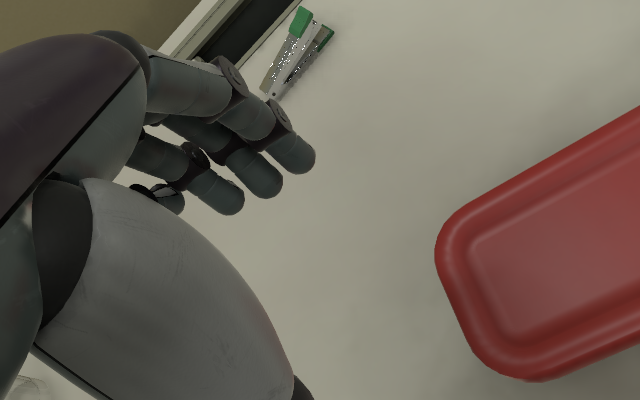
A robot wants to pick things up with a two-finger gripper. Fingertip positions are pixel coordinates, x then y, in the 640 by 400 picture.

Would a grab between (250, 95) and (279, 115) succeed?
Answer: No

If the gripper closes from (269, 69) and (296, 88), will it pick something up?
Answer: Yes

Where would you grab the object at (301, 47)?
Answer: [[263, 98], [326, 23]]

